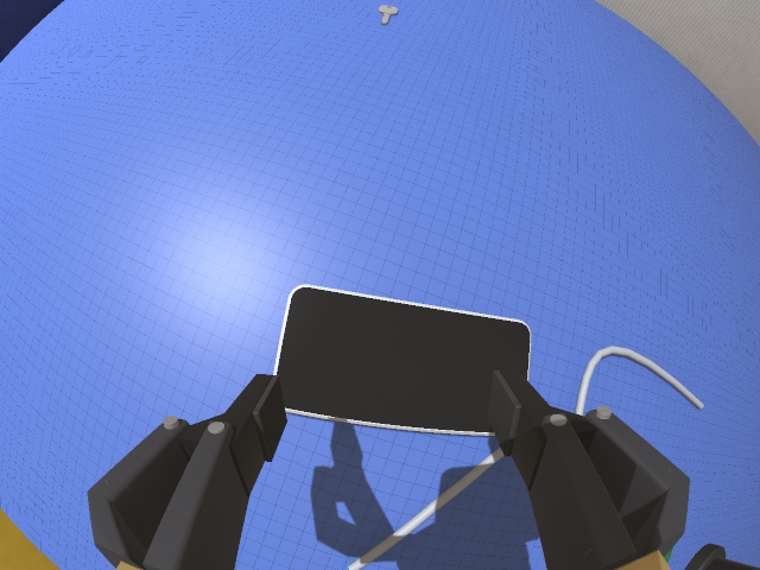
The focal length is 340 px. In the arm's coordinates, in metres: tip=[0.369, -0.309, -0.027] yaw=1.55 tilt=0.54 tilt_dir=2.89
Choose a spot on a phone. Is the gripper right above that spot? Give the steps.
Phone: at (393, 361)
Going straight down, the gripper lands at: (371, 392)
Gap right in the image ≈ 0.012 m
Gap up in the image ≈ 0.016 m
Image right, in the arm's axes = (cos(yaw), sin(yaw)) = (cos(1.55), sin(1.55)) = (0.021, 1.000)
Image up, in the arm's axes = (-sin(yaw), cos(yaw)) = (-1.000, 0.021)
Move = gap right * image right + gap up * image up = 0.012 * (0.021, 1.000) + 0.016 * (-1.000, 0.021) = (-0.016, 0.012) m
New position = tip + move = (0.369, -0.309) + (-0.016, 0.012) = (0.353, -0.297) m
Distance to move = sqrt((-0.016)^2 + 0.012^2) = 0.02000 m
Lined up (within 0.02 m)? 0.02000 >= 0.02, so no
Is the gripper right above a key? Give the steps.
Key: at (387, 12)
Going straight down, the gripper lands at: (371, 392)
Gap right in the image ≈ 0.021 m
Gap up in the image ≈ 0.351 m
Image right, in the arm's axes = (cos(yaw), sin(yaw)) = (cos(1.55), sin(1.55)) = (0.021, 1.000)
Image up, in the arm's axes = (-sin(yaw), cos(yaw)) = (-1.000, 0.021)
Move = gap right * image right + gap up * image up = 0.021 * (0.021, 1.000) + 0.351 * (-1.000, 0.021) = (-0.351, 0.028) m
New position = tip + move = (0.369, -0.309) + (-0.351, 0.028) = (0.018, -0.281) m
Distance to move = sqrt((-0.351)^2 + 0.028^2) = 0.352 m
Lined up (within 0.02 m)? 0.352 >= 0.02, so no
